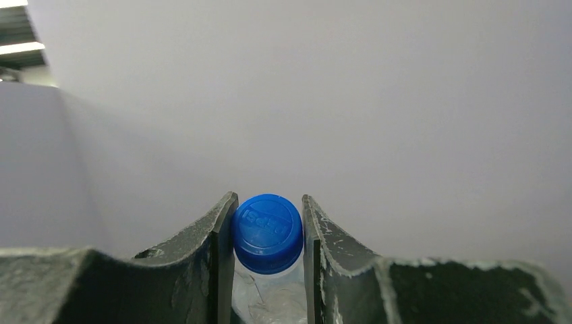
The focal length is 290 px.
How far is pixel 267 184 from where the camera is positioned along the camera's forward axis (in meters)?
0.62

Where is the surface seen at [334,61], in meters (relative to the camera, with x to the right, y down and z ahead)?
(0.096, -0.199, 0.568)

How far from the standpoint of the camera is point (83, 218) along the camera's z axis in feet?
2.04

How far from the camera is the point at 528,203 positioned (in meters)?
0.61

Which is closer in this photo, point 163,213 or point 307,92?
point 307,92

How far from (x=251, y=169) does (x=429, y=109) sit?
1.250 feet

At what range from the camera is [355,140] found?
1.975 ft

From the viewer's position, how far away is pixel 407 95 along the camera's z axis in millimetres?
580

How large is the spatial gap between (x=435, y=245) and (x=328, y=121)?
1.170ft

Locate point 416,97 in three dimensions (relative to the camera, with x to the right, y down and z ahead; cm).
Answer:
(26.3, -13.3, 58.0)

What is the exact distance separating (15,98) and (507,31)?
906 millimetres

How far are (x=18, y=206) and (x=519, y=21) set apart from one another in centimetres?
95.8

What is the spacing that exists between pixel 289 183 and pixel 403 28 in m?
0.38

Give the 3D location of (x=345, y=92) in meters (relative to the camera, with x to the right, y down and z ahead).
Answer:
(0.122, -0.143, 0.585)

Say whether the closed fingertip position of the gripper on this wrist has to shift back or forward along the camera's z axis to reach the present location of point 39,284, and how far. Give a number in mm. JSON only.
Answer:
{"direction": "back", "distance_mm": 116}

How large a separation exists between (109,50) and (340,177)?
1.762ft

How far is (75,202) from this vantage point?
23.95 inches

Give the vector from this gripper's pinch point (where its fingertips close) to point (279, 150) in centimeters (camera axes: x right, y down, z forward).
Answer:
(-0.6, -4.6, 45.6)

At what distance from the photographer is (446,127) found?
58.7 centimetres

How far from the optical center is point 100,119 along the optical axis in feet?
2.00

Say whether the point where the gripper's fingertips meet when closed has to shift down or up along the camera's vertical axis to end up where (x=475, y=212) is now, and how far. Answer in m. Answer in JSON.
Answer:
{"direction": "down", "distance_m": 0.087}

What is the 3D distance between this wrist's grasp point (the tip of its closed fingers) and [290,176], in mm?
467

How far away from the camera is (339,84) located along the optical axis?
582 mm

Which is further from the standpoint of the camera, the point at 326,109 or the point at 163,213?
the point at 163,213
